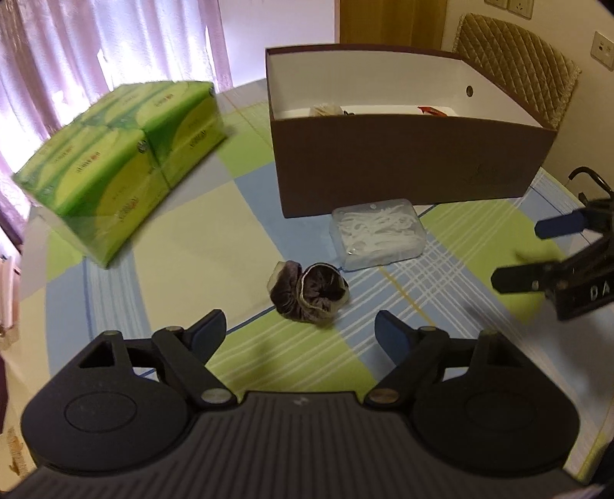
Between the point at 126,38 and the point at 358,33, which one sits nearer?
the point at 358,33

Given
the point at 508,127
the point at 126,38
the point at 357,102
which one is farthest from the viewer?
the point at 126,38

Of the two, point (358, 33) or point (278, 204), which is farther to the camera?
point (358, 33)

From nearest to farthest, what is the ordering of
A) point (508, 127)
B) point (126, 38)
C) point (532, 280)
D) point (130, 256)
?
point (532, 280)
point (508, 127)
point (130, 256)
point (126, 38)

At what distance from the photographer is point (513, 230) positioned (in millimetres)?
280

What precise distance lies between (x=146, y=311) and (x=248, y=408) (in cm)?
23.2

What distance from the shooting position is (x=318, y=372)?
0.21m

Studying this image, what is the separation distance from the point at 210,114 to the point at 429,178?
0.937 ft

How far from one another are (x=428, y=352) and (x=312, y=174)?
203mm

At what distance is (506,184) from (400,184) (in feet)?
0.53

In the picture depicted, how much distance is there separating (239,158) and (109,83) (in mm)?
1116

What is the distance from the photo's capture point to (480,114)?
1.210 feet

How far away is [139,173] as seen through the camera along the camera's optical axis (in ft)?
0.89

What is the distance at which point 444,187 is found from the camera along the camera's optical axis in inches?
11.24

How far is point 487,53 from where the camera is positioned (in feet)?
1.94

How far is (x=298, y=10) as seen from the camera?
604mm

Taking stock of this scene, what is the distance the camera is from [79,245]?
24.3 centimetres

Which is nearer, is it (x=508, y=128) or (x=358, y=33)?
(x=508, y=128)

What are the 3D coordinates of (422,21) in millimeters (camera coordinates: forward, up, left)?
(637, 706, -385)

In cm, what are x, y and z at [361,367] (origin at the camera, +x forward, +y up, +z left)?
(20.9, -9.7, -4.8)

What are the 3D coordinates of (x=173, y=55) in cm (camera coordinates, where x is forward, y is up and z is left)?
(100.7, 86.7, 58.5)

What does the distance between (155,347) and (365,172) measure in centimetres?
23.1

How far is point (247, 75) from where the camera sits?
109.0 centimetres
